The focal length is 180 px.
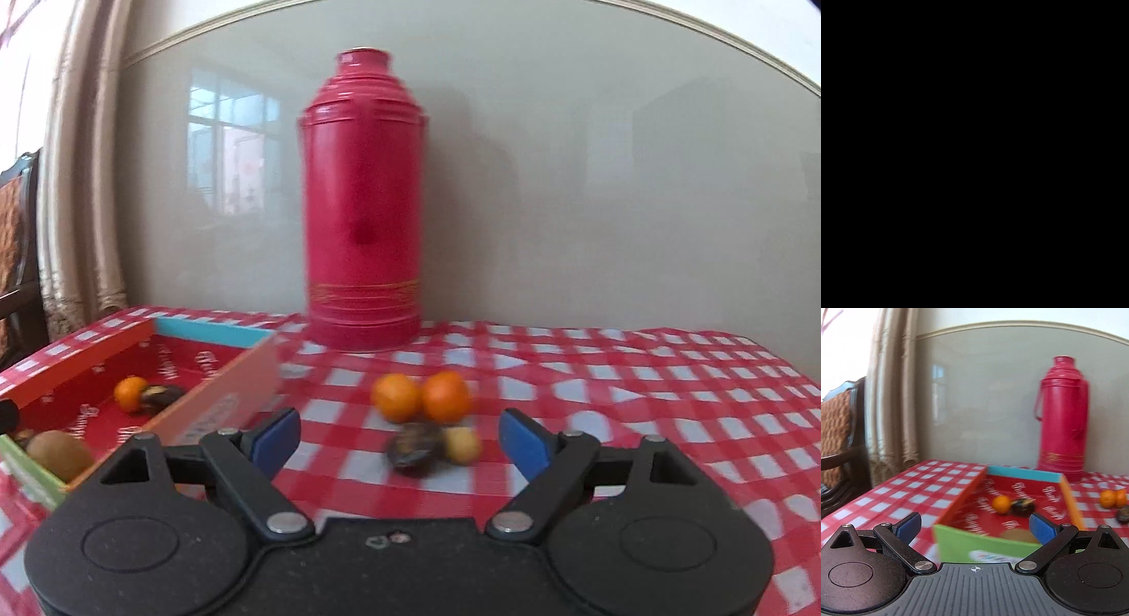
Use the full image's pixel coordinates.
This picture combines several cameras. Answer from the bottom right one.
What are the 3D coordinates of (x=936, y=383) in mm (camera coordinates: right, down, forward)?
(-138, -282, 587)

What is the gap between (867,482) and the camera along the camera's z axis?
2.028ft

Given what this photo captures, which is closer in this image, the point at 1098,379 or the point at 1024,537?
the point at 1024,537

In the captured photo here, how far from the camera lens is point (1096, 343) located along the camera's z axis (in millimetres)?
390

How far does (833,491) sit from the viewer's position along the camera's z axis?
0.506m

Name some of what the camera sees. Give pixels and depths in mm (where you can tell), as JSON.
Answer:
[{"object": "shallow cardboard box", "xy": [988, 547], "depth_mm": 145}, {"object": "curtain", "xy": [890, 391], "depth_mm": 521}, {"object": "dark fruit", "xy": [1022, 506], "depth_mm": 250}, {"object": "wooden chair", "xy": [822, 450]}]

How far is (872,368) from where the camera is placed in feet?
1.597

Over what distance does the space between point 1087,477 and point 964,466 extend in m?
0.372

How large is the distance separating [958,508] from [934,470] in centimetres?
28.5

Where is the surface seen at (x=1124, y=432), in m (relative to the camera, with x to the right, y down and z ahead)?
(0.506, -0.109, 0.436)

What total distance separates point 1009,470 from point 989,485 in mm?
52

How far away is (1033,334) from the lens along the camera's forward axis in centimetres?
45.4

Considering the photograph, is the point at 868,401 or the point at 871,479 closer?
the point at 868,401

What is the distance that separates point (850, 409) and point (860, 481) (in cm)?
29.8

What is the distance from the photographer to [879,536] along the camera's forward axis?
76 millimetres

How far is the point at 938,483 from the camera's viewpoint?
0.402 meters

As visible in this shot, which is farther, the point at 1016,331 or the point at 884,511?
the point at 1016,331

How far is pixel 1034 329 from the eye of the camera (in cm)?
44.5
